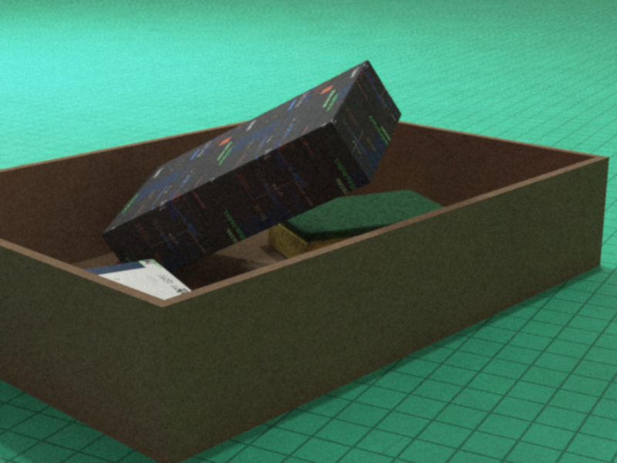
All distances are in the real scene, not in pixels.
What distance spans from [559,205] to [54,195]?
1.060 feet

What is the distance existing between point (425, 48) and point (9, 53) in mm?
660

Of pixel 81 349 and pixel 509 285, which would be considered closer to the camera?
pixel 81 349

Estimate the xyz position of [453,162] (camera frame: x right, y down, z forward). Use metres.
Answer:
(0.106, -0.050, 0.809)

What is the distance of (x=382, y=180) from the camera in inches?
33.83

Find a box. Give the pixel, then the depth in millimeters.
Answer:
[259,173], 632 millimeters

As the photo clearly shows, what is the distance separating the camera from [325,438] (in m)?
0.511

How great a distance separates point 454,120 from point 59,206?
1.991ft

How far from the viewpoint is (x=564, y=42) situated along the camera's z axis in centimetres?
186.7

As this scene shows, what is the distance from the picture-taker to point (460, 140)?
80.1 cm

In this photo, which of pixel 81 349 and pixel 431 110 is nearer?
pixel 81 349

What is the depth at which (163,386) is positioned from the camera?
0.474 meters

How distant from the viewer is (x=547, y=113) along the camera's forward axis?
1.270 meters

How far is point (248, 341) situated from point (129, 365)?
55 mm

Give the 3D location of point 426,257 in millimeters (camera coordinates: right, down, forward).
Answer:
(63, 14, 597)

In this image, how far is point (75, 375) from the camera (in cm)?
52.1

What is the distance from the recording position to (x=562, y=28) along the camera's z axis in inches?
81.51

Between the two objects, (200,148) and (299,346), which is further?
(200,148)
